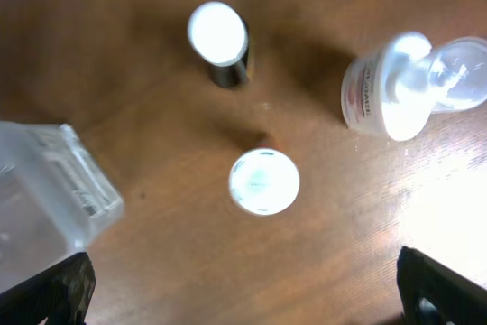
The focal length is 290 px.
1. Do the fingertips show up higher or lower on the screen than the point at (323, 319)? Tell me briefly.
The fingertips are higher in the 2D image.
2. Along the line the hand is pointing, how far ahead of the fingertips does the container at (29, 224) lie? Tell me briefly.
About 19.2 centimeters, forward only.
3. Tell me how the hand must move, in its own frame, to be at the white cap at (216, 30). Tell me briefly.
Approximately 1.0 centimeters left, 7.0 centimeters up and 10.4 centimeters forward.
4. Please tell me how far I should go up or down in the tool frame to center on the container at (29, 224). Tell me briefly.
Go 12.7 centimeters down.
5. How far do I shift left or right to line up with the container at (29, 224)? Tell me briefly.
22.9 centimeters left, more or less.
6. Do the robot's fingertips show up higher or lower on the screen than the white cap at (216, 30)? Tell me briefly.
In the picture, the robot's fingertips appear lower than the white cap at (216, 30).
